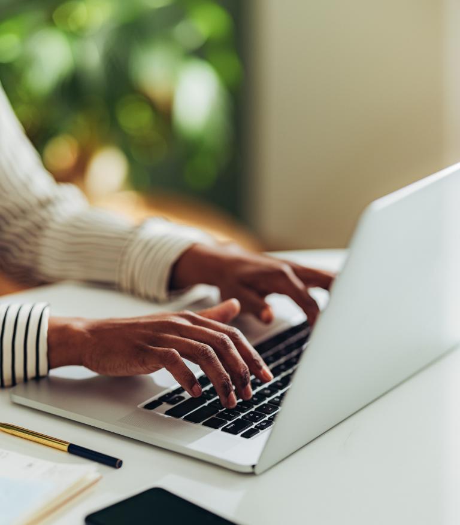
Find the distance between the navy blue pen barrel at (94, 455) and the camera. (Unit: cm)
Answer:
94.8 centimetres
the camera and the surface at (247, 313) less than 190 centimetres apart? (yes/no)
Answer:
Yes
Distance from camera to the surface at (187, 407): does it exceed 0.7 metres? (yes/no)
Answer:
Yes
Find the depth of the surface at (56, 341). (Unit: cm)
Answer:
111.3 centimetres
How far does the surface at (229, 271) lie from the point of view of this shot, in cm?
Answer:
136.4 centimetres
